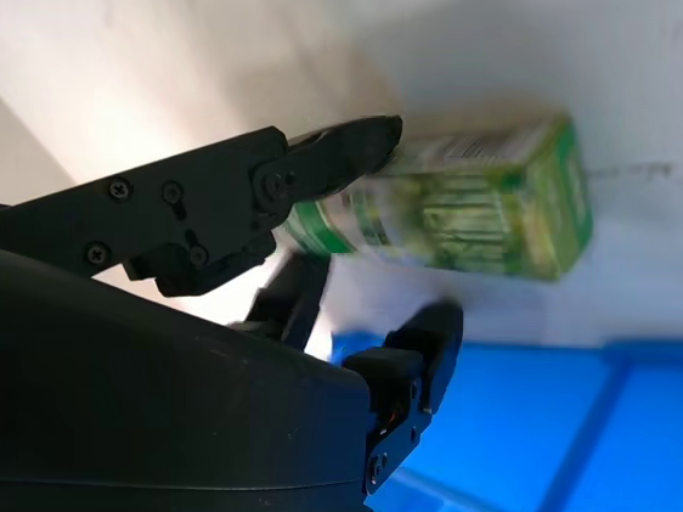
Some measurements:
The distance from the camera to point (379, 12) is 13.9 cm.
The distance of point (669, 383) from point (362, 283) is about 13.9 cm.
Ranking point (472, 67) and point (362, 283) by depth, the farther comes out as point (362, 283).
The distance separating point (379, 12) and point (643, 249) is roughly 10.3 cm.
Point (669, 383) sits 14.8 cm from the camera.
Between point (643, 249) and point (515, 438), the lens is nearest to point (643, 249).
The image puts point (536, 107) at a depth of 12.8 cm.
Between point (515, 438) and point (472, 67), the distance is 12.0 cm.
